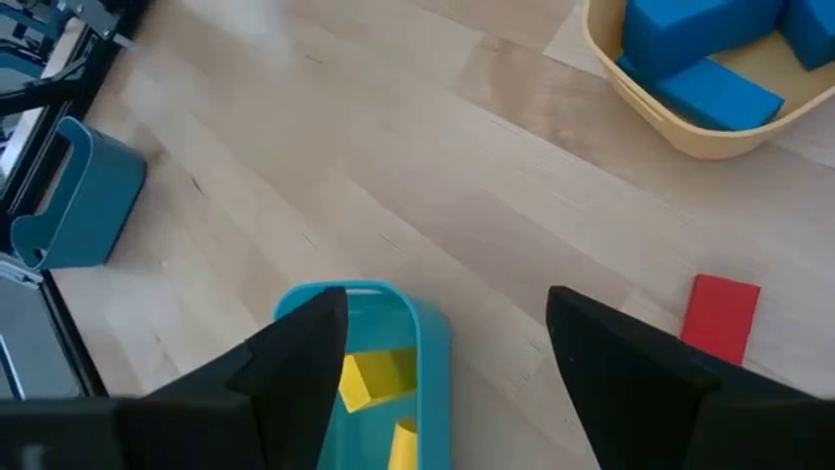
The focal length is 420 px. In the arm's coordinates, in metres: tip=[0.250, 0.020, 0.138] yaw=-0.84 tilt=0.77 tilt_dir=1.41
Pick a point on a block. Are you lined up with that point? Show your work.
Block: pixel (723, 298)
Spot straight below the gripper: (573, 315)
Offset right in the image: about 0.069 m
Offset up in the image: about 0.007 m
Image right, in the arm's axes = (cos(yaw), sin(yaw)) = (cos(-0.84), sin(-0.84)) = (0.667, -0.745)
Image up, in the arm's axes = (-sin(yaw), cos(yaw)) = (0.745, 0.667)
Move = offset right * image right + offset up * image up = 0.069 * (0.667, -0.745) + 0.007 * (0.745, 0.667) = (0.051, -0.047) m
Goal = tip + move = (0.250, 0.020) + (0.051, -0.047) = (0.301, -0.027) m
Length of the move = sqrt(0.051^2 + (-0.047)^2) = 0.069 m
Lined up (within 0.02 m)? 0.069 >= 0.02, so no
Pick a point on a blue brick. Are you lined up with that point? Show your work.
Blue brick: pixel (676, 30)
Spot straight below the gripper: (573, 315)
Offset right in the image: about 0.063 m
Offset up in the image: about 0.127 m
Image right, in the arm's axes = (cos(yaw), sin(yaw)) = (cos(-0.84), sin(-0.84)) = (0.667, -0.745)
Image up, in the arm's axes = (-sin(yaw), cos(yaw)) = (0.745, 0.667)
Move = offset right * image right + offset up * image up = 0.063 * (0.667, -0.745) + 0.127 * (0.745, 0.667) = (0.137, 0.038) m
Goal = tip + move = (0.250, 0.020) + (0.137, 0.038) = (0.387, 0.058) m
Length of the move = sqrt(0.137^2 + 0.038^2) = 0.142 m
Lined up (within 0.02 m)? 0.142 >= 0.02, so no
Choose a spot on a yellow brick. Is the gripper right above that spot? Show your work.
Yellow brick: pixel (379, 379)
Spot straight below the gripper: (573, 315)
Offset right in the image: about -0.095 m
Offset up in the image: about -0.036 m
Image right, in the arm's axes = (cos(yaw), sin(yaw)) = (cos(-0.84), sin(-0.84)) = (0.667, -0.745)
Image up, in the arm's axes = (-sin(yaw), cos(yaw)) = (0.745, 0.667)
Move = offset right * image right + offset up * image up = -0.095 * (0.667, -0.745) + (-0.036) * (0.745, 0.667) = (-0.090, 0.047) m
Goal = tip + move = (0.250, 0.020) + (-0.090, 0.047) = (0.160, 0.067) m
Length of the move = sqrt((-0.090)^2 + 0.047^2) = 0.102 m
Lined up (within 0.02 m)? 0.102 >= 0.02, so no
